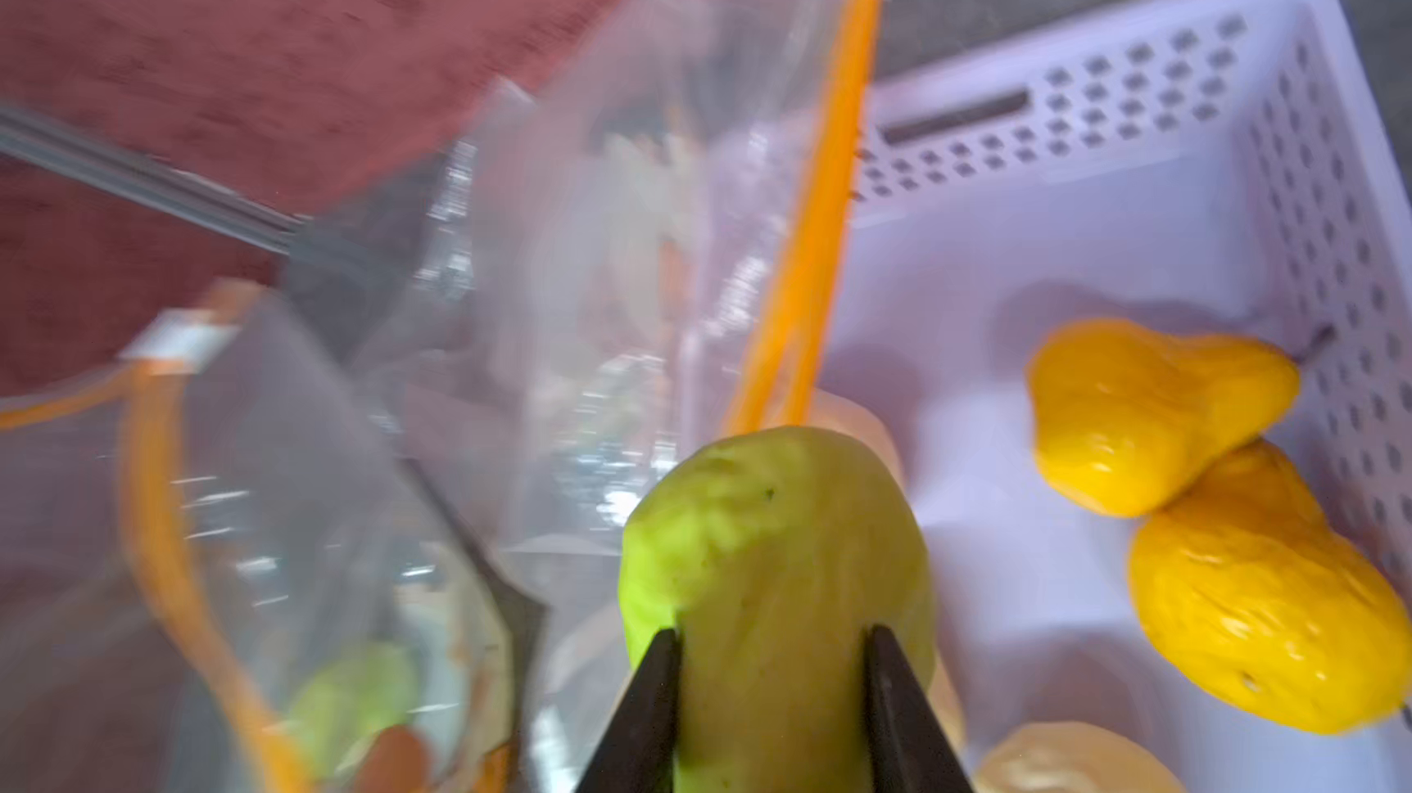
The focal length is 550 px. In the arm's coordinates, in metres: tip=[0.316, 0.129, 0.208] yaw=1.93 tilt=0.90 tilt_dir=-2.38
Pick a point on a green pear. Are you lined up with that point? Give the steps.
Green pear: pixel (769, 527)
Spot straight below the gripper: (779, 667)
Gap right in the picture ≈ 0.003 m
Gap up in the picture ≈ 0.021 m
Picture right, in the arm's axes = (cos(yaw), sin(yaw)) = (cos(1.93), sin(1.93)) = (-0.352, 0.936)
Picture up, in the arm's axes = (-sin(yaw), cos(yaw)) = (-0.936, -0.352)
Move = gap right × picture right + gap up × picture up = 0.003 × (-0.352, 0.936) + 0.021 × (-0.936, -0.352) = (-0.021, -0.005) m
New position = tip + move = (0.316, 0.129) + (-0.021, -0.005) = (0.295, 0.124) m
Distance to move = √((-0.021)² + (-0.005)²) = 0.022 m
Lined up (within 0.02 m)? 0.022 ≥ 0.02, so no
